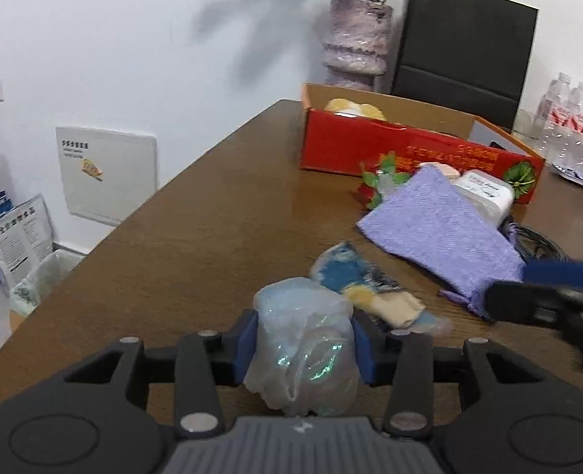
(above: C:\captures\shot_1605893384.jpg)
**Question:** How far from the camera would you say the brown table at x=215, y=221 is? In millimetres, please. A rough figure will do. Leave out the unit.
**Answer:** 292

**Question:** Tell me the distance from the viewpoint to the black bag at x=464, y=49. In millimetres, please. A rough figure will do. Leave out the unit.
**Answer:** 545

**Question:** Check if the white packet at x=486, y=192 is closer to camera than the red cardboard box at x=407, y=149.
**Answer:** Yes

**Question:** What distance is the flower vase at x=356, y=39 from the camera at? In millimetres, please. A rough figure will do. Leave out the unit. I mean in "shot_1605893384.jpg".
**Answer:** 569

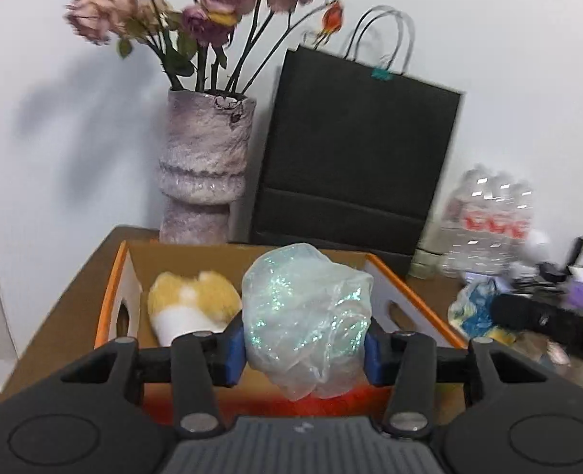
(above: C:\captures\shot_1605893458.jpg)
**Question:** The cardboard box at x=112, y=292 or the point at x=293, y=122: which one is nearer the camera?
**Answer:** cardboard box at x=112, y=292

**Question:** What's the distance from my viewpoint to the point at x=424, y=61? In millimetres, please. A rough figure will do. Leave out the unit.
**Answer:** 517

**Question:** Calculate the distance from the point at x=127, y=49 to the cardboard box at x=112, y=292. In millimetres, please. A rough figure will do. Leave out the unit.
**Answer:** 262

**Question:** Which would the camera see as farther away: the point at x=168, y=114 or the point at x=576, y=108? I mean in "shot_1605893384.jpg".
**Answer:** point at x=168, y=114

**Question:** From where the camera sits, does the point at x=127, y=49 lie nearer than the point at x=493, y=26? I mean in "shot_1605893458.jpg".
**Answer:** Yes

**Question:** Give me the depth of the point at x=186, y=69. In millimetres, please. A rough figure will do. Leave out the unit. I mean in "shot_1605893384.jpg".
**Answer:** 791

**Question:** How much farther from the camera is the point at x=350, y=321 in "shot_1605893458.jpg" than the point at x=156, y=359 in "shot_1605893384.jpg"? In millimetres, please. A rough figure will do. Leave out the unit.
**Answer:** 32

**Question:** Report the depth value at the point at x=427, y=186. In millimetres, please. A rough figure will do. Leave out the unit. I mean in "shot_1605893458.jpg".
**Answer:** 487

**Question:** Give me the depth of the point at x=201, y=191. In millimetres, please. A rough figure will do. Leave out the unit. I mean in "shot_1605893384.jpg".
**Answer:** 336

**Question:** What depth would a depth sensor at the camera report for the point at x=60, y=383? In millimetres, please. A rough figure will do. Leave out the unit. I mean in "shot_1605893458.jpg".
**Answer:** 64

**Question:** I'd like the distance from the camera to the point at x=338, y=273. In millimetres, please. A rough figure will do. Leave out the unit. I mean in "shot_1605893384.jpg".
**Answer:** 220

